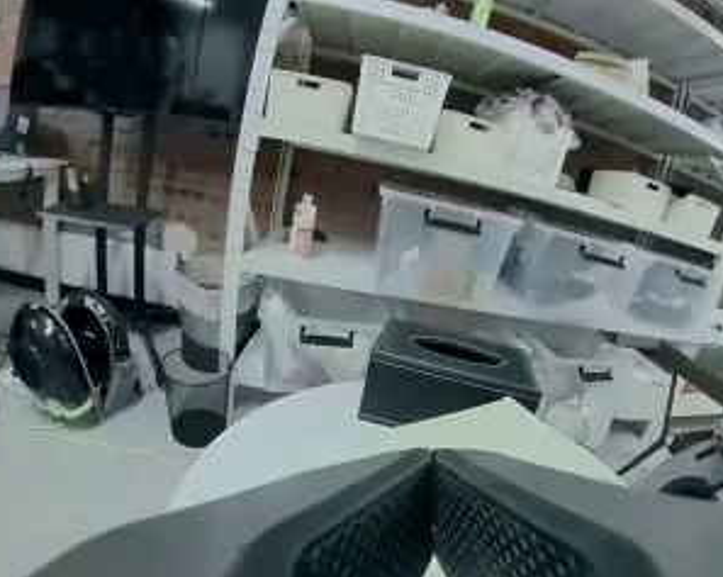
Comparing the point at (x=125, y=322) and the point at (x=198, y=303), the smaller distance from the camera belongs to the point at (x=198, y=303).
From the camera's viewpoint, the closer of the point at (x=363, y=183) and the point at (x=261, y=264) is the point at (x=261, y=264).
Measured in 3D, the distance from the point at (x=125, y=322) to the point at (x=261, y=264) is 102.1 centimetres.
From the camera's viewpoint, the closer of the point at (x=410, y=342) and the point at (x=461, y=42) is the point at (x=410, y=342).
